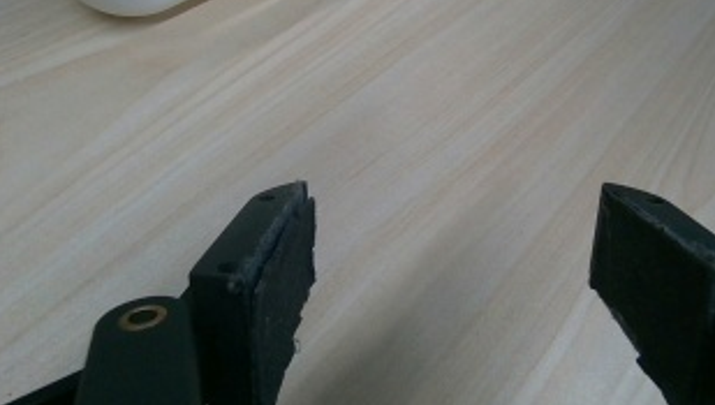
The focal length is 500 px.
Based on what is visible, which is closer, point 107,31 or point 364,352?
point 364,352

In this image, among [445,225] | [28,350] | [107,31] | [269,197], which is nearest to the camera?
[269,197]

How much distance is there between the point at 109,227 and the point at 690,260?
15.0cm

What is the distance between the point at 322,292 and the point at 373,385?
3.0 cm

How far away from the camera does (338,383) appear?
0.465ft

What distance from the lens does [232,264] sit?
0.235 ft

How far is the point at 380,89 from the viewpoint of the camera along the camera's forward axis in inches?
7.48

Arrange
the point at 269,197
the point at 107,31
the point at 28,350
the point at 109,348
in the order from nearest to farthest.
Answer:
the point at 109,348 < the point at 269,197 < the point at 28,350 < the point at 107,31

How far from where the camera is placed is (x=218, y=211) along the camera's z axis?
0.162 m

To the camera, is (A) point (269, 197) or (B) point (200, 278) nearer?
(B) point (200, 278)

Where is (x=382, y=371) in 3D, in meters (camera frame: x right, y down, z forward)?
(0.008, 0.048, 0.144)

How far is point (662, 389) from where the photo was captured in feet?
0.249

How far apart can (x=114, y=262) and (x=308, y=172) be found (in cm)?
6.3

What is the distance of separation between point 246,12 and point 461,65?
0.288 feet

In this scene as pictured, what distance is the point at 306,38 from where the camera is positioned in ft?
0.649

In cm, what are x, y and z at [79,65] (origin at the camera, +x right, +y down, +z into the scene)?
(-9.5, -4.7, 18.2)

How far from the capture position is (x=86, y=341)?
142 millimetres

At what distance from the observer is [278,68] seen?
190 mm

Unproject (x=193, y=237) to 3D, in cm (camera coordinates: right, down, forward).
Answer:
(-4.9, 1.0, 15.8)

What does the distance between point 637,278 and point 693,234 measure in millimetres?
13

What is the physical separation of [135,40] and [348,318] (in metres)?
0.128

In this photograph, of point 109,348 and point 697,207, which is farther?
point 697,207

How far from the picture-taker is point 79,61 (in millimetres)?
183
